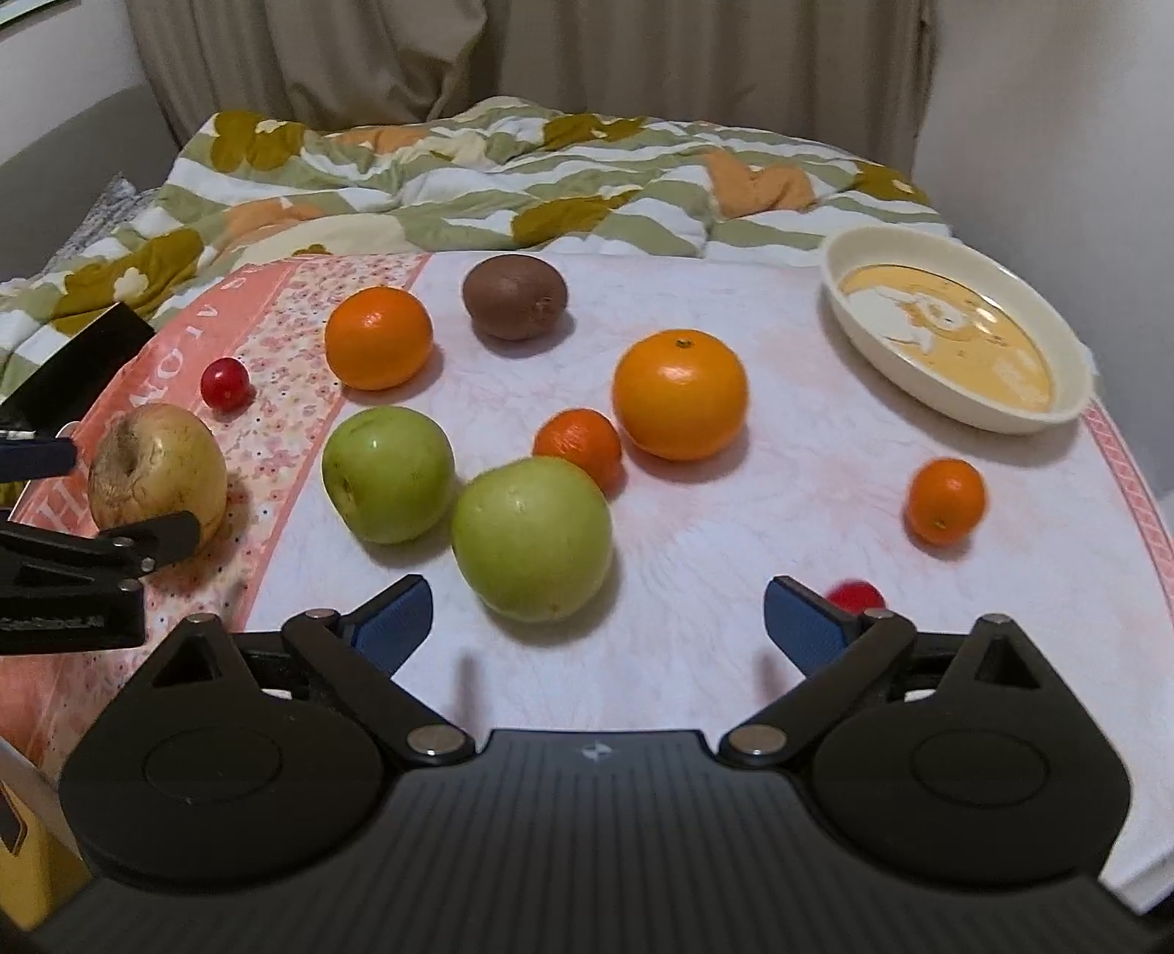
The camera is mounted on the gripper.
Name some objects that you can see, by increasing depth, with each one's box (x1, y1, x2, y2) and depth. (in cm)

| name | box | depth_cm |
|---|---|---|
| green apple | [452, 456, 613, 622] | 16.5 |
| red cherry tomato | [825, 580, 886, 615] | 16.7 |
| green apple | [321, 407, 455, 544] | 18.4 |
| orange fruit | [905, 459, 986, 547] | 18.7 |
| orange fruit | [532, 409, 622, 495] | 20.7 |
| orange fruit | [612, 330, 748, 462] | 20.9 |
| orange fruit | [324, 286, 433, 391] | 24.6 |
| red cherry tomato | [200, 357, 252, 413] | 25.0 |
| brown kiwi | [462, 254, 568, 341] | 26.7 |
| white oval dish | [821, 226, 1093, 434] | 32.3 |
| striped floral blanket | [0, 98, 948, 398] | 90.1 |
| beige curtain | [127, 0, 934, 171] | 106.1 |

